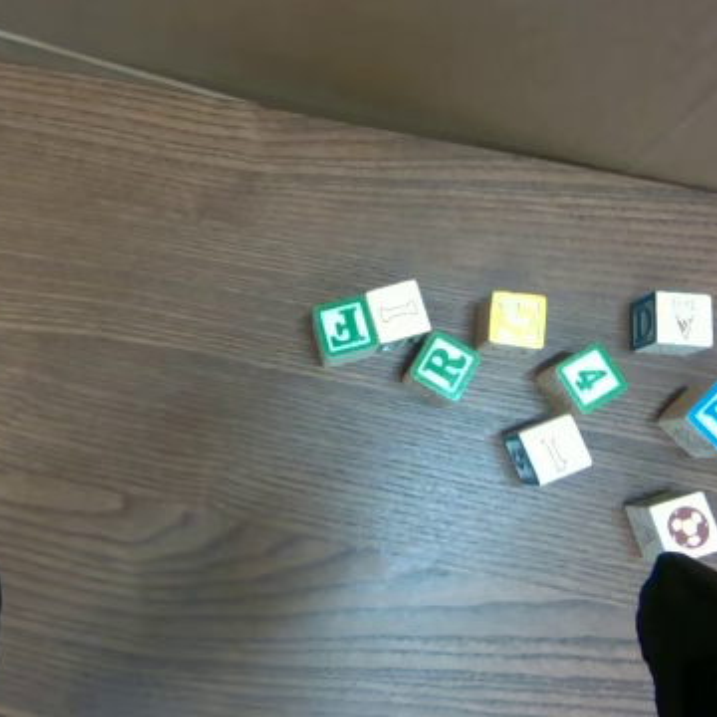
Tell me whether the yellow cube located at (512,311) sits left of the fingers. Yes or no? No.
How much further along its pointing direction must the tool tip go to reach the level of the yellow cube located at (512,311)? 26.1 cm.
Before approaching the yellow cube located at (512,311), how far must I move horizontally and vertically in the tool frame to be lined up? Right by 12.0 cm, then down by 6.1 cm.
